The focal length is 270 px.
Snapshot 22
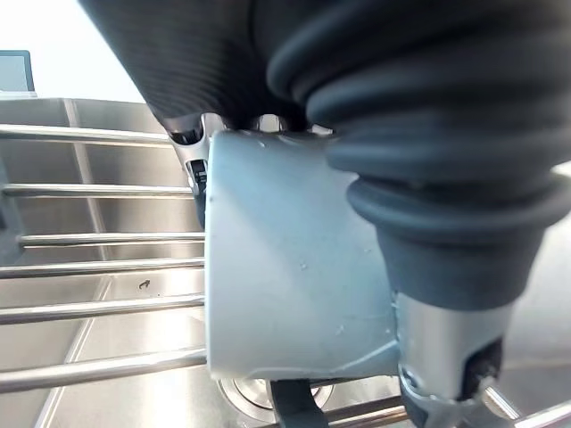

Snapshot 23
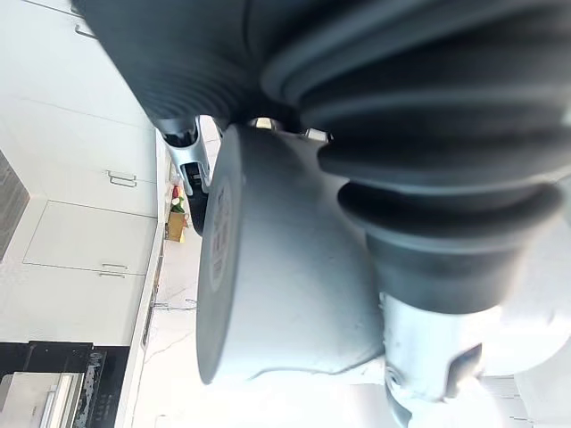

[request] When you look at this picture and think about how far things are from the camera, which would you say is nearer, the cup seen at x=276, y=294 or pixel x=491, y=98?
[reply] pixel x=491, y=98
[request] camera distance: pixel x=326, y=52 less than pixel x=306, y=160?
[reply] yes
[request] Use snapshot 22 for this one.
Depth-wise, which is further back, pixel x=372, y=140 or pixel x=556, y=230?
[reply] pixel x=556, y=230
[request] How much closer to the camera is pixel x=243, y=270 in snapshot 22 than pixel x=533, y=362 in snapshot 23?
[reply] 2.6 centimetres
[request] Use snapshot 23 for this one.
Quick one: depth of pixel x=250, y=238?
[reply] approx. 6.8 centimetres
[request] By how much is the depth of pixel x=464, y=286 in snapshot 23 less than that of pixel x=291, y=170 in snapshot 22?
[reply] 2.1 centimetres
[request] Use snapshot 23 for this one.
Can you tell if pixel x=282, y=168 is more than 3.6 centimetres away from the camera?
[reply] yes
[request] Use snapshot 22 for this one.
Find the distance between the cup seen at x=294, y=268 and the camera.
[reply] approx. 7.4 centimetres
